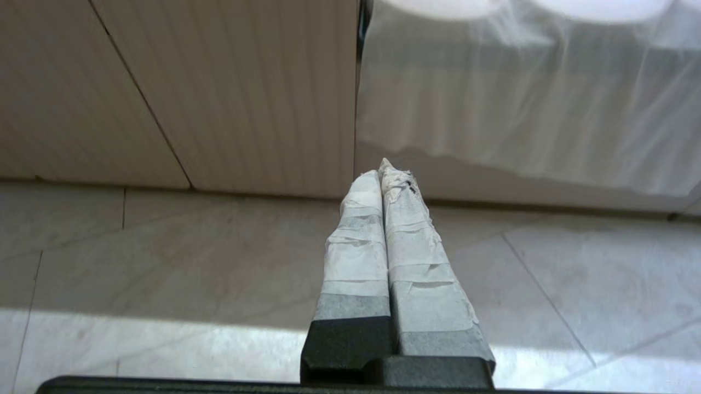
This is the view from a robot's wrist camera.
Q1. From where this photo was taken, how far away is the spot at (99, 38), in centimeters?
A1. 60.2

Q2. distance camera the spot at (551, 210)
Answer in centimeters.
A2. 93.6

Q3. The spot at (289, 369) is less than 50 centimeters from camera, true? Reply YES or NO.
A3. NO.

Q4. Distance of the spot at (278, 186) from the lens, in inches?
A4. 35.8

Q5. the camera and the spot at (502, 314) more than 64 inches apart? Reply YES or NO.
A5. NO.

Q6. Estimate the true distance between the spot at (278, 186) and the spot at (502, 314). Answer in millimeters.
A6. 612

